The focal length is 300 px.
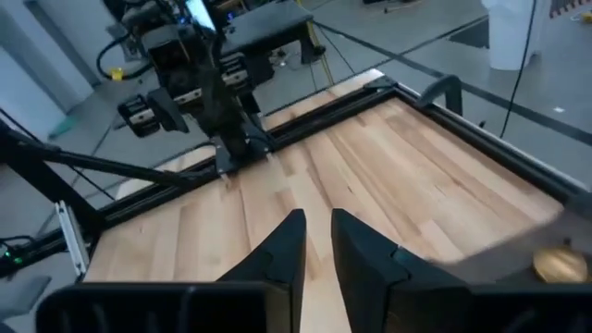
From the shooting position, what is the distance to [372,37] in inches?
131.82

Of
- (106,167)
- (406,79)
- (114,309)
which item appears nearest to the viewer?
(114,309)

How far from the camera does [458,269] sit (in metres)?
0.32

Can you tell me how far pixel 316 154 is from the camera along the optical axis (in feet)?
1.98

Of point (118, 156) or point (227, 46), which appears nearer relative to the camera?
point (227, 46)

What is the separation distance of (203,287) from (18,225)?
361.3 cm

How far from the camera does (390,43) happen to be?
10.011ft

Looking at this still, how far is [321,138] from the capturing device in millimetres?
641

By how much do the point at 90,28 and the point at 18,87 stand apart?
60.24 inches

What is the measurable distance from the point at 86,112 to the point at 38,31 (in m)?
1.34

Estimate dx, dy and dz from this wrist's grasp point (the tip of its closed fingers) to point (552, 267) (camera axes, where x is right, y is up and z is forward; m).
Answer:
(0.239, -0.078, 0.179)

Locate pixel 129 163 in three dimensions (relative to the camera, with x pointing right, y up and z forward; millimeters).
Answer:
(-1624, 43, 2949)

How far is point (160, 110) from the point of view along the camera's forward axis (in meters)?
0.39

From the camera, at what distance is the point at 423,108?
569 millimetres

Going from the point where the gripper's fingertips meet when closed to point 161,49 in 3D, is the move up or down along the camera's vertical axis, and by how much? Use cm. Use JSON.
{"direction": "up", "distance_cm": 16.9}

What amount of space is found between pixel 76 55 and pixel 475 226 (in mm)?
6567

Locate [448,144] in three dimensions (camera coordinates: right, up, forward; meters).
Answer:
(0.254, 0.038, 0.494)

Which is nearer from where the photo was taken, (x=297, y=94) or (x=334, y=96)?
(x=334, y=96)

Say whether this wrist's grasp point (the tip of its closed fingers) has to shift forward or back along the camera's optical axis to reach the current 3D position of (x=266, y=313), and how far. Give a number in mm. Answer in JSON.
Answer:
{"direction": "back", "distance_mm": 74}

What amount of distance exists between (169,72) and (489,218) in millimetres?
453

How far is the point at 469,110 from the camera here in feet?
6.01

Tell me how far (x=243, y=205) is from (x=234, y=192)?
0.05 metres

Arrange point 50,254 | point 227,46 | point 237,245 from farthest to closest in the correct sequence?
point 227,46, point 50,254, point 237,245

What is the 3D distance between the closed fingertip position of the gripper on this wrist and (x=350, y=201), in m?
0.38

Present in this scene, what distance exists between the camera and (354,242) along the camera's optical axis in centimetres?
7.9

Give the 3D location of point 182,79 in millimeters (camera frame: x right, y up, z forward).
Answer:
(-151, 120, 404)

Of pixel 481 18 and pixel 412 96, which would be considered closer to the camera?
pixel 412 96
